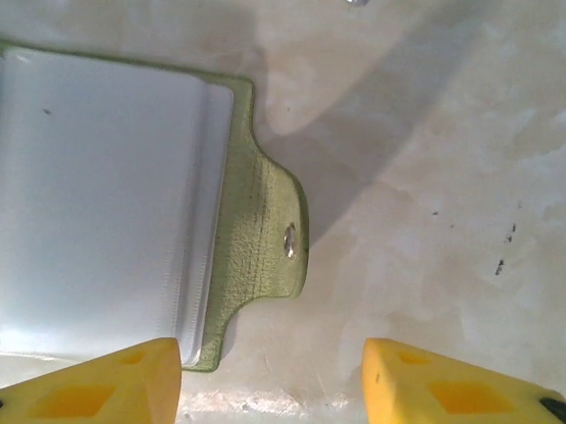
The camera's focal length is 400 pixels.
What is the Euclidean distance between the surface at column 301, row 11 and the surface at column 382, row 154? 60 mm.
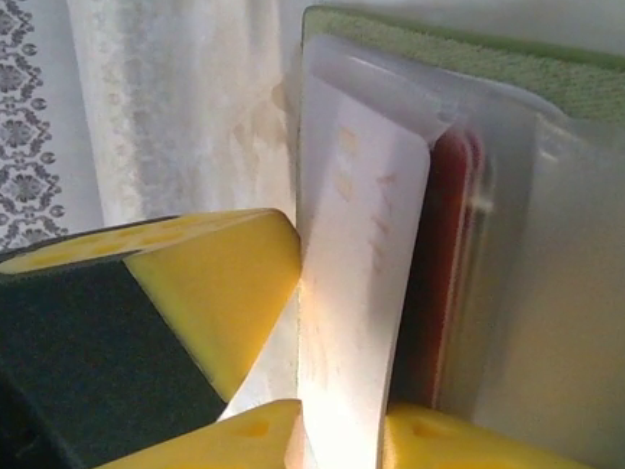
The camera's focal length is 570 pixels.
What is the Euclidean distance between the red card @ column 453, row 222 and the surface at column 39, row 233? 633 mm.
